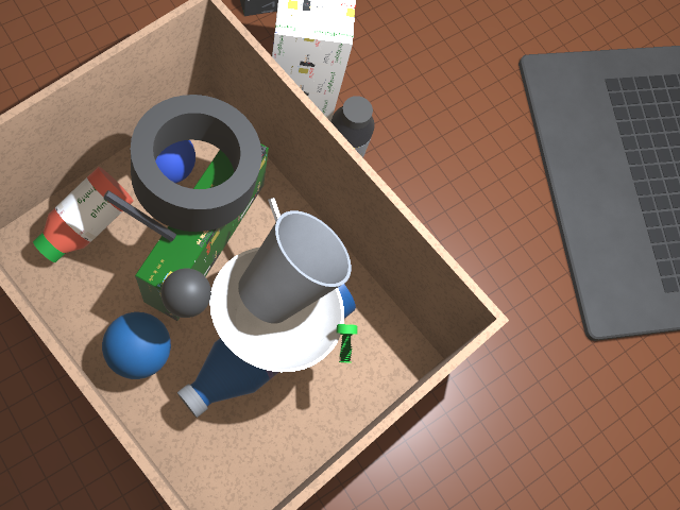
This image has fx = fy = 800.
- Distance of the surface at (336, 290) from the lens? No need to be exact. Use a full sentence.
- Relative to the camera, the surface at (336, 290) sits at a depth of 73 cm.
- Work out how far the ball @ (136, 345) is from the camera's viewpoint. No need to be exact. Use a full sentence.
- The ball @ (136, 345) has a depth from the camera of 72 cm.
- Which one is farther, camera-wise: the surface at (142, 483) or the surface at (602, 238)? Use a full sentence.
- Of the surface at (142, 483) and the surface at (602, 238), the one farther from the camera is the surface at (602, 238).
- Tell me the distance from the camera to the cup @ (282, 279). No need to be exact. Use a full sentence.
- Looking through the camera, the cup @ (282, 279) is about 65 cm away.
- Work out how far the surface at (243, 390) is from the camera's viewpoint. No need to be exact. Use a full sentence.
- The camera is separated from the surface at (243, 390) by 74 cm.
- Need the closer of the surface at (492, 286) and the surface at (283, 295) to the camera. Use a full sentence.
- Of the two, the surface at (492, 286) and the surface at (283, 295), the one nearest the camera is the surface at (283, 295).
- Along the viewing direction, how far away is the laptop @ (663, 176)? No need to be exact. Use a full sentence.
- As far as I can tell, the laptop @ (663, 176) is 91 cm from the camera.
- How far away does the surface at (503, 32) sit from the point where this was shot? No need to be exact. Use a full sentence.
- The distance between the camera and the surface at (503, 32) comes out to 96 cm.
